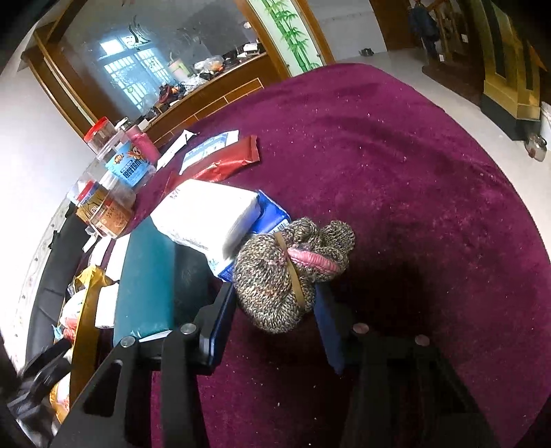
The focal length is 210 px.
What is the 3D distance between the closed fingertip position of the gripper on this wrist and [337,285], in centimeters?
3.9

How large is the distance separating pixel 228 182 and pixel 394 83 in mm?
323

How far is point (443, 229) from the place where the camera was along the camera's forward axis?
114 mm

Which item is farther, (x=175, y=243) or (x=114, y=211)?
(x=114, y=211)

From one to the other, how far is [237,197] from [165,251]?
0.072 metres

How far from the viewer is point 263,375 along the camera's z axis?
0.377ft

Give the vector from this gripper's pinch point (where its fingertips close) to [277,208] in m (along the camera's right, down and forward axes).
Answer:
(0.001, -0.055, 0.039)

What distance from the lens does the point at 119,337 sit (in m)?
0.119

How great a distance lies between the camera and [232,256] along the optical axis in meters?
0.146

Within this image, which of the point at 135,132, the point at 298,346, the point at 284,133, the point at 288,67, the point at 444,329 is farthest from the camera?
the point at 288,67

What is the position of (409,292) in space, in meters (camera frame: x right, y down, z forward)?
(0.081, 0.037, 0.106)

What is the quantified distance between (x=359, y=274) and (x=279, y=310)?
60 mm

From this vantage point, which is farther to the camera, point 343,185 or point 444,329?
point 343,185

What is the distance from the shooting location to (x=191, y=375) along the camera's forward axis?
52 mm

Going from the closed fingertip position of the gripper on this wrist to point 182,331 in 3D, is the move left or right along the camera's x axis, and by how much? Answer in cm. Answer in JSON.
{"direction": "left", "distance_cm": 3.8}

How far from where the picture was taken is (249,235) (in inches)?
6.23

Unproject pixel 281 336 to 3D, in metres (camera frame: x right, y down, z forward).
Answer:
(0.004, 0.068, 0.127)

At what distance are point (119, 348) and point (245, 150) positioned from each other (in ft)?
0.889

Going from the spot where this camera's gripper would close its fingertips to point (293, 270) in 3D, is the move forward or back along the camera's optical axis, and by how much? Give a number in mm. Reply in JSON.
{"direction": "back", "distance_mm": 24}

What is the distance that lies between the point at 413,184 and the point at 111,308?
37.2cm

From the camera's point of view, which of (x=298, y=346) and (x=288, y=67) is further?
(x=288, y=67)

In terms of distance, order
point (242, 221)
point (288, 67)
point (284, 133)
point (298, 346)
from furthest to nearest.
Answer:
point (288, 67), point (284, 133), point (242, 221), point (298, 346)

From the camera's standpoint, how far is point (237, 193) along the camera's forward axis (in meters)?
0.155

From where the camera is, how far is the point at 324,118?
0.265 metres

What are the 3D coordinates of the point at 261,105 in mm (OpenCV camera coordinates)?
(-31, -284, 416)

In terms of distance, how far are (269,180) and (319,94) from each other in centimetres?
23.0

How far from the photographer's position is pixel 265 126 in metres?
0.330
